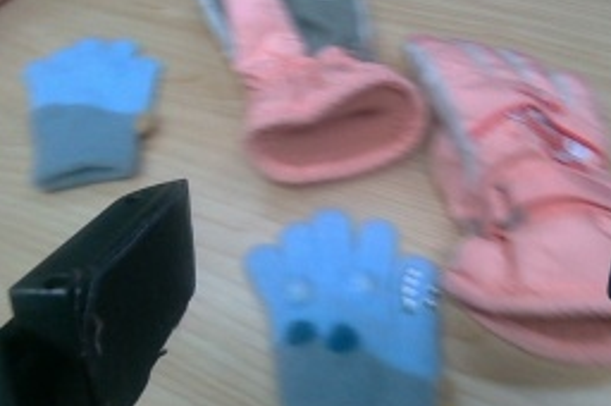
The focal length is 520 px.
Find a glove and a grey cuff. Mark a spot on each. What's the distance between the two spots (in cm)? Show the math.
Glove: pixel (335, 111), depth ≈ 26.0 cm
Grey cuff: pixel (84, 139), depth ≈ 29.2 cm
Difference across the image ≈ 14.3 cm
Depth difference = 29.2 - 26.0 = 3.2 cm
Total distance = √(difference across the image² + depth difference²) = √(14.3² + 3.2²) = 14.7 cm
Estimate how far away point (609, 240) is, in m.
0.204
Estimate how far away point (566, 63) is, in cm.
35.2
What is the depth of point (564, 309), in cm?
19.2
